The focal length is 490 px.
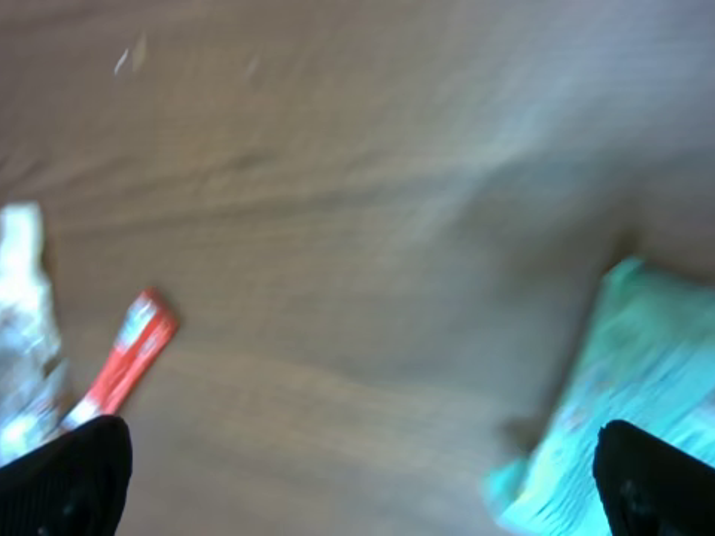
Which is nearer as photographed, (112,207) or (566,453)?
(566,453)

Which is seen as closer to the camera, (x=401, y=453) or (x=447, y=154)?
(x=447, y=154)

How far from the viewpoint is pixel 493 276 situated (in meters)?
0.220

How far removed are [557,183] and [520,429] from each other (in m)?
0.117

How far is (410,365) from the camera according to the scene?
0.819ft

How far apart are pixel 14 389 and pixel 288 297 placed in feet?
0.886

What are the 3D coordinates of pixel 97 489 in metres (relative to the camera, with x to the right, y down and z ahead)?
(-0.045, 0.038, 0.084)

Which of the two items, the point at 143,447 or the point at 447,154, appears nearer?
the point at 447,154

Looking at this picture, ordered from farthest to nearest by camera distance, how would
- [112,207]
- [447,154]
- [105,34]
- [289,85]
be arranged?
[112,207]
[105,34]
[289,85]
[447,154]

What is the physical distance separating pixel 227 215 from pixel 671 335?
226 mm

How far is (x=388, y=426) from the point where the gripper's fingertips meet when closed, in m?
0.178

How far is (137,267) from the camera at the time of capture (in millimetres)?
325

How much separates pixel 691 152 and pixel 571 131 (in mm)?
44

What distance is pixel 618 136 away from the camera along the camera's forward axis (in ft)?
0.610

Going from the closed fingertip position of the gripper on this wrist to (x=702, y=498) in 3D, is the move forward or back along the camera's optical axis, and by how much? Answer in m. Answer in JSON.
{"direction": "back", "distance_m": 0.030}

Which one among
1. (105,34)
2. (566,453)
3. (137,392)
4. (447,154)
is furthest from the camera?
(137,392)

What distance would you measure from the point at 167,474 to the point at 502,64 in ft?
1.159

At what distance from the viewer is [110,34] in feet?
0.954

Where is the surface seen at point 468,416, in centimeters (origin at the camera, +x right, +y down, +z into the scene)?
(5.6, 7.5, 24.2)

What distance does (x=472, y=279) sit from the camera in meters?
0.225

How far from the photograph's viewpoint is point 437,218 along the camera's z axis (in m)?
0.226

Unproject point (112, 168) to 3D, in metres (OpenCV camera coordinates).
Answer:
(-0.159, -0.064, 0.315)

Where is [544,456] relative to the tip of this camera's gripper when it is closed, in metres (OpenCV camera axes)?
(0.074, 0.042, 0.099)

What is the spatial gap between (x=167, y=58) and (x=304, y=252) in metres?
0.137

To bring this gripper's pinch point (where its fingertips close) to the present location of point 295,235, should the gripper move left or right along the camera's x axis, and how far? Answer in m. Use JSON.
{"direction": "left", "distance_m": 0.035}

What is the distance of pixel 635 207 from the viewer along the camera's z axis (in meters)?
0.189

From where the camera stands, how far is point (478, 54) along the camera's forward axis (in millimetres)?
202
